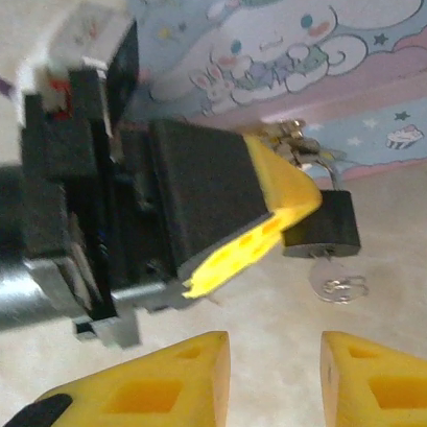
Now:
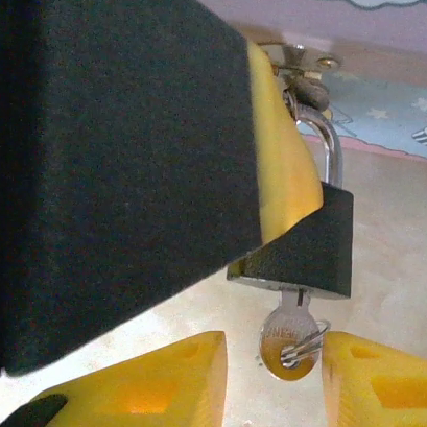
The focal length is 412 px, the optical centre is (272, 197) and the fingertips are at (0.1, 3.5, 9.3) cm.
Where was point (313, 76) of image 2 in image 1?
[296, 134]
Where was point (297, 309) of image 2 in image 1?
[329, 264]
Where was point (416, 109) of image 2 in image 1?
[369, 128]
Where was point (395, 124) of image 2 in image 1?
[370, 144]
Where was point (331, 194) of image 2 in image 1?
[330, 195]
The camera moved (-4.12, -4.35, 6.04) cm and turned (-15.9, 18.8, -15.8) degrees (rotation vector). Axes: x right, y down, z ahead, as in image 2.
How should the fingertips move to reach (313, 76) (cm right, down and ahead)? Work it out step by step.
Same point in image 1: (296, 134)
Lens distortion: small
With the camera's turn undone = (296, 134) rotated by (15.9, -18.8, 15.8) degrees = (191, -5)
Parallax in x = 191 - 313 = -122 px
Pixels from centre = 191 - 272 = -81 px
Depth = (focal length * move right - pixels from centre * move ahead) / parallax = (412 * (-4.12) - (-81) * 6.04) / (-122) = (-1697.44 - (-489.24)) / (-122) = -1208.2 / (-122) = 9.9 cm
Right of the camera = (x - centre x) * depth / focal length = (313 - 272) * 9.9 / 412 = 1.0 cm
Down from the camera = (y - centre y) * depth / focal length = (76 - 197) * 9.9 / 412 = -2.9 cm
Offset = (right, down, depth) - fingertips = (1.0, -2.9, 9.9) - (0.1, 3.5, 9.3) = (0.9, -6.4, 0.6) cm
Would closing now pinch that exact spot? no
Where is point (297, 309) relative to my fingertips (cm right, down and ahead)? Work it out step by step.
Same point in image 1: (329, 264)
Lens distortion: small
With the camera's turn undone = (329, 264) rotated by (15.9, -18.8, 15.8) degrees = (189, 144)
Parallax in y = 144 - 309 = -165 px
Pixels from centre = 144 - 197 = -53 px
Depth = (focal length * move down - pixels from centre * move ahead) / parallax = (412 * (-4.35) - (-53) * 6.04) / (-165) = (-1792.2 - (-320.12)) / (-165) = -1472.08 / (-165) = 8.9 cm
Right of the camera = (x - centre x) * depth / focal length = (297 - 272) * 8.9 / 412 = 0.5 cm
Down from the camera = (y - centre y) * depth / focal length = (309 - 197) * 8.9 / 412 = 2.4 cm
Offset = (right, down, depth) - fingertips = (0.5, 2.4, 8.9) - (0.1, 3.5, 9.3) = (0.4, -1.1, -0.4) cm
Would closing now pinch that exact spot? maybe
